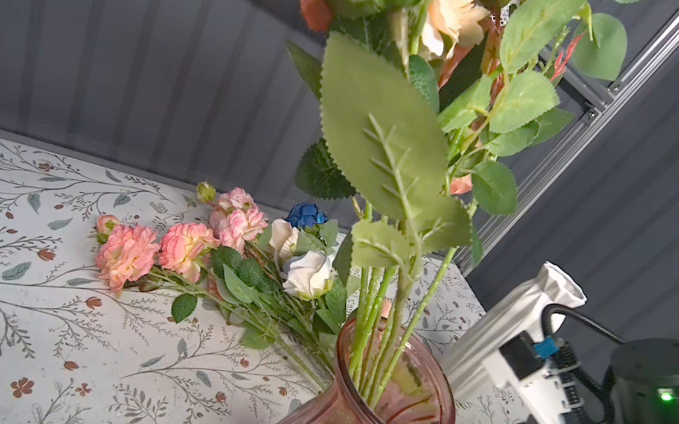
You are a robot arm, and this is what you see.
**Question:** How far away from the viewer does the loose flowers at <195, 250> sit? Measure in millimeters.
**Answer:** The loose flowers at <195, 250> sits about 489 millimeters away.

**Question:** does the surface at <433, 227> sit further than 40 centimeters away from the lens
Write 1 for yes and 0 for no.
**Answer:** 0

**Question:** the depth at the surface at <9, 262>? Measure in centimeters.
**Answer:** The depth is 41.5 centimeters.

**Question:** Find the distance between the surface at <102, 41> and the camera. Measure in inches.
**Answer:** Approximately 21.6 inches.

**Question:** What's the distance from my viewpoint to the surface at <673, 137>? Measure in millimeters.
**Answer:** Roughly 760 millimeters.

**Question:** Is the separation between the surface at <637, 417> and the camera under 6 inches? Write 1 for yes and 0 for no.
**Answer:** 0

